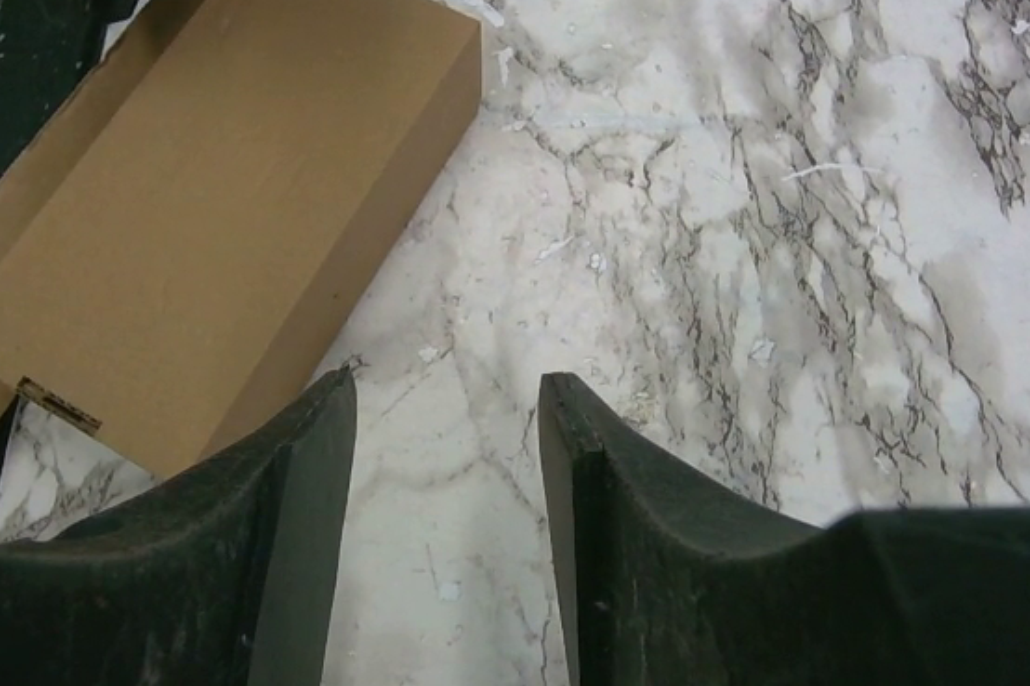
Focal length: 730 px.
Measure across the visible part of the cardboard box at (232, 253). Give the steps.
Physical span ≈ 12.9 cm
Edges: (60, 109), (332, 337)
Span in pixels = √((332 − 60)² + (337 − 109)²) = 355 px
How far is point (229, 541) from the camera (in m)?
0.073
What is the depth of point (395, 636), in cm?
24.2
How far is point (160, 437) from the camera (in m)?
0.211
